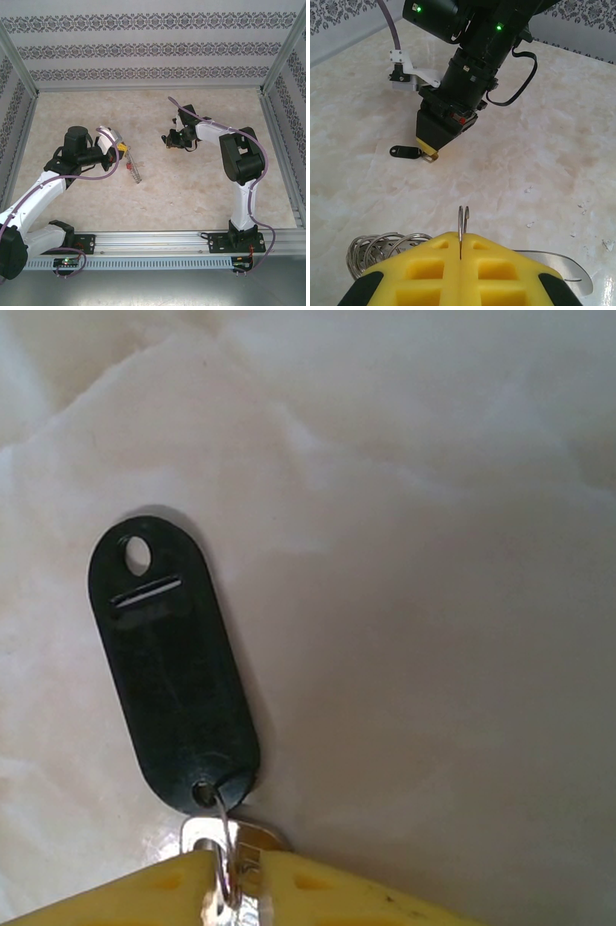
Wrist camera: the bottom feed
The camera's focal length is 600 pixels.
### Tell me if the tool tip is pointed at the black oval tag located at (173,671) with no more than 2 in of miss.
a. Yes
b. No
a

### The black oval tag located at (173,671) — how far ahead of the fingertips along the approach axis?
0.015 m.

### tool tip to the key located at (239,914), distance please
0.009 m.

